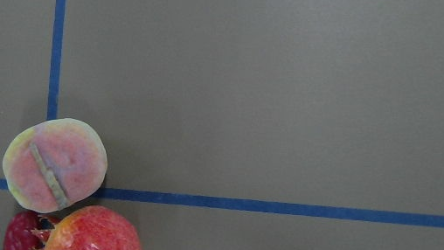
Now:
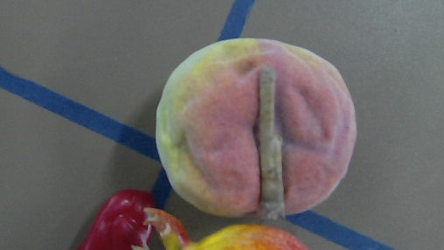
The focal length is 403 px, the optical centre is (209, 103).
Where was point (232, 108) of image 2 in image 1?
[25, 166]
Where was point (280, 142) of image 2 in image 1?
[52, 172]
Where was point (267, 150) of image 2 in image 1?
[46, 178]
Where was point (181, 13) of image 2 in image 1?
[22, 116]
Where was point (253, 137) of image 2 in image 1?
[40, 174]
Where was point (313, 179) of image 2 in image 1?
[76, 181]
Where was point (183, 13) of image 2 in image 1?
[23, 116]
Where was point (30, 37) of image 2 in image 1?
out of view
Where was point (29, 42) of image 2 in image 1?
out of view
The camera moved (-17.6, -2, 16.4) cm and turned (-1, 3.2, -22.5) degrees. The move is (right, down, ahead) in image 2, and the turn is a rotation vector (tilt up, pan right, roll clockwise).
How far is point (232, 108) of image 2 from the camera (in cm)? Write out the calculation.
Same point in image 1: (25, 166)
Lens distortion: small
Corrected for the turn = (25, 166) rotated by (1, -3.2, 22.5) degrees = (-11, 79)
Shift in x = -11 - 232 = -243 px
Pixels from centre = -11 - 209 = -220 px
Depth = (focal length · move right - pixels from centre · move ahead) / shift = (403 · (-17.6) - (-220) · 16.4) / (-243) = (-7092.8 - (-3608)) / (-243) = -3484.8 / (-243) = 14.3 cm
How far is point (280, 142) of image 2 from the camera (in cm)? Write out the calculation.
Same point in image 1: (52, 172)
Lens distortion: small
Corrected for the turn = (52, 172) rotated by (1, -3.2, 22.5) degrees = (13, 95)
Shift in x = 13 - 280 = -267 px
Pixels from centre = 13 - 209 = -196 px
Depth = (focal length · move right - pixels from centre · move ahead) / shift = (403 · (-17.6) - (-196) · 16.4) / (-267) = (-7092.8 - (-3214.4)) / (-267) = -3878.4 / (-267) = 14.5 cm
